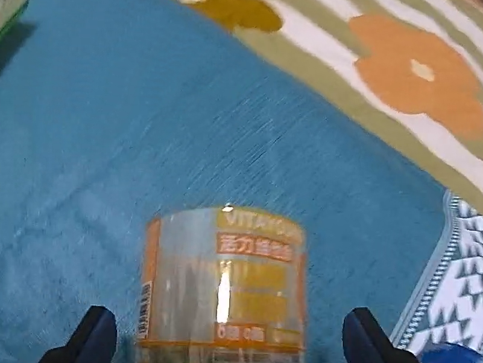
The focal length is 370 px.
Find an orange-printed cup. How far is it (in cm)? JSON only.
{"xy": [220, 346], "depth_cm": 9.8}
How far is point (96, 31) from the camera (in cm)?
21.4
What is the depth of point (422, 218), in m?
0.20
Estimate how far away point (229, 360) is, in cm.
9.7
